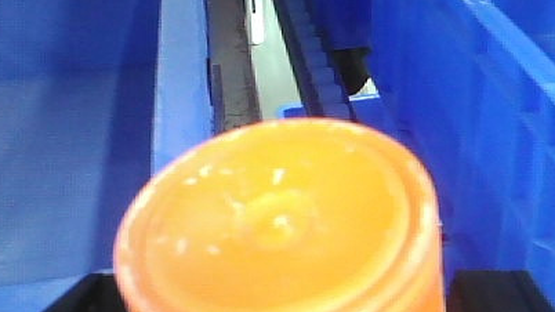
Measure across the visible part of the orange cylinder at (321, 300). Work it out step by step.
True size ≈ 4.2 cm
Endpoints: (126, 305), (444, 298)
Apparent size = sqrt((444 - 126)^2 + (305 - 298)^2) = 318 px
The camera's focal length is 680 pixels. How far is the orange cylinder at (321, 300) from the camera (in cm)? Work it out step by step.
Distance = focal length * true size / apparent size = 680 * 4.2 / 318 = 9.0 cm
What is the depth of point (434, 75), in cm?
43.8
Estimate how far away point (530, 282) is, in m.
0.102
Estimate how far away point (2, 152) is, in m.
0.533
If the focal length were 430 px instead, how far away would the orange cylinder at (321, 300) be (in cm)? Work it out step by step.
Distance = focal length * true size / apparent size = 430 * 4.2 / 318 = 5.7 cm
